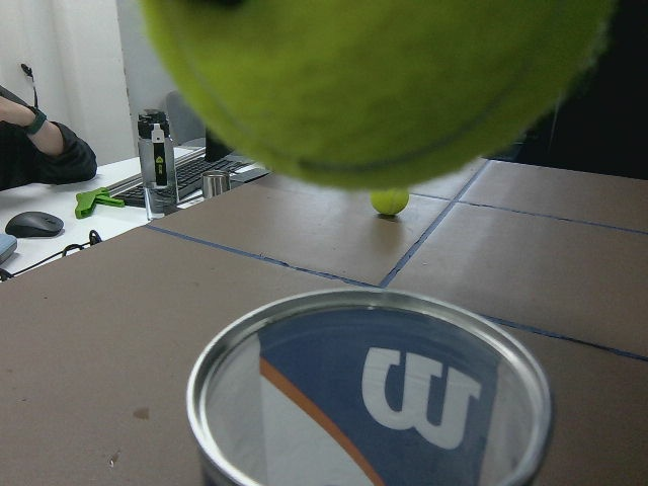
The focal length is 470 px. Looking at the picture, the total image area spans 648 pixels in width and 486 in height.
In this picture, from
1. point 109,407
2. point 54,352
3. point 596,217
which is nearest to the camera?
point 109,407

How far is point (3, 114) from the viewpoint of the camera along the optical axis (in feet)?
3.415

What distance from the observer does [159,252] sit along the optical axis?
0.654 m

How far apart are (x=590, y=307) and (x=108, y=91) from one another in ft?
7.430

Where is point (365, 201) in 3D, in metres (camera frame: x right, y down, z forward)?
(0.076, -0.082, 0.882)

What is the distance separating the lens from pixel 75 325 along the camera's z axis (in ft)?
1.592

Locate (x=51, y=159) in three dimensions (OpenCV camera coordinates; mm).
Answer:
(-699, -221, 1201)

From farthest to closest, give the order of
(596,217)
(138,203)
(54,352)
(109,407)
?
(138,203) → (596,217) → (54,352) → (109,407)

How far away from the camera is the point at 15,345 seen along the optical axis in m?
0.450

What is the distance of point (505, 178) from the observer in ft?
3.490

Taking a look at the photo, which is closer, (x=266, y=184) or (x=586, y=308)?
(x=586, y=308)

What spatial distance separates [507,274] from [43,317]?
21.79 inches

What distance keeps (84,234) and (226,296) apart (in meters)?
0.563

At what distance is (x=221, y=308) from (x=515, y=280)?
1.215 ft

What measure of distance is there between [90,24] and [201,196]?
165.4cm

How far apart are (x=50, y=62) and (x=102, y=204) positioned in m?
1.569

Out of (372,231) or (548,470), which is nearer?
(548,470)

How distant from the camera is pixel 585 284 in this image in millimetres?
602

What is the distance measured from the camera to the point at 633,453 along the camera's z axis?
1.151ft

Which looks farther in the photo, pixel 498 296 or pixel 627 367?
pixel 498 296

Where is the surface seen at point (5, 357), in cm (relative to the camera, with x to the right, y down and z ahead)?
(-29.4, 10.4, 43.3)

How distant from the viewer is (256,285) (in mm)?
576

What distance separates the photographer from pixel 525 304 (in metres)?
0.551
